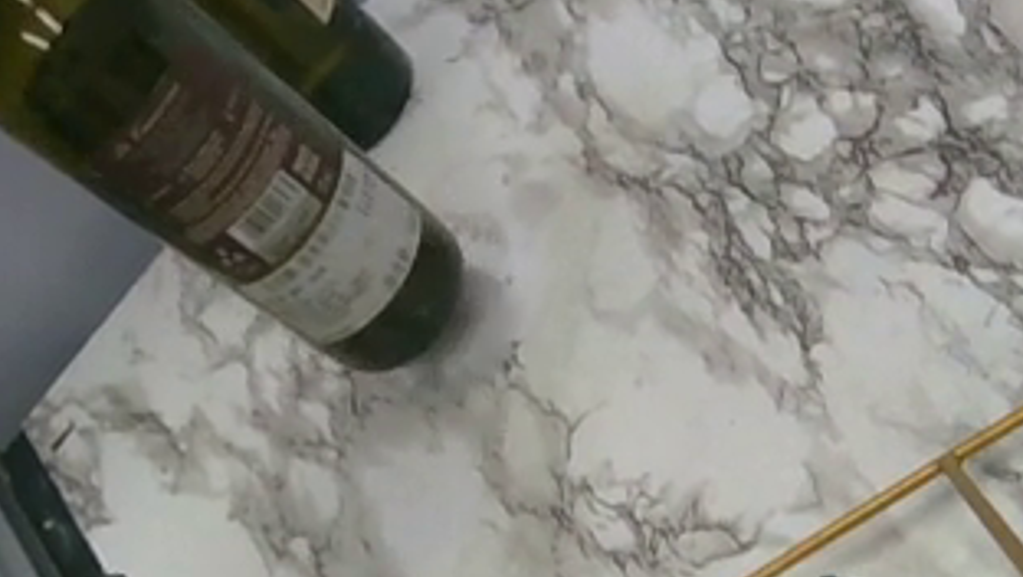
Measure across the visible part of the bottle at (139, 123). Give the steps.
Real size ≈ 7.0 cm
Endpoints: (86, 184), (219, 35)
Size in pixels = √((219 − 86)² + (184 − 35)²) = 200 px
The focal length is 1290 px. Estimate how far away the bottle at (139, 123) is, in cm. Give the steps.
Distance = focal length × real size ÷ size in pixels = 1290 × 7.0 ÷ 200 = 45.1 cm
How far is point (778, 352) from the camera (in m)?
0.478
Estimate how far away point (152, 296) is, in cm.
70.1
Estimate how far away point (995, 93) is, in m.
0.469
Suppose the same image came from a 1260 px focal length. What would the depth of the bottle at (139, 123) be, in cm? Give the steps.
Distance = focal length × real size ÷ size in pixels = 1260 × 7.0 ÷ 200 = 44.1 cm
